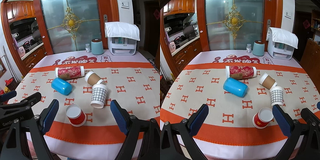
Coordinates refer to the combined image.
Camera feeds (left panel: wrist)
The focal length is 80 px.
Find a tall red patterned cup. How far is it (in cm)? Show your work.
Location: (69, 72)
Endpoints: (55, 74), (84, 72)
Size in pixels = √((84 − 55)² + (74 − 72)²) = 29 px
Actual size ≈ 17.1 cm
Distance = focal length × actual size ÷ size in pixels = 80 × 17.1 ÷ 29 = 47.2 cm
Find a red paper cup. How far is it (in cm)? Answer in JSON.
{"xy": [76, 114], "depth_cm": 24.4}
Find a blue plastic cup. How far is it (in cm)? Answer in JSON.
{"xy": [61, 84], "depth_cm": 39.1}
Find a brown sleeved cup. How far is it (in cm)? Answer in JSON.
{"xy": [93, 78], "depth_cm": 38.9}
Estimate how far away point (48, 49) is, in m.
0.885
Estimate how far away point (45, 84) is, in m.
0.500
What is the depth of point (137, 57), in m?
0.602
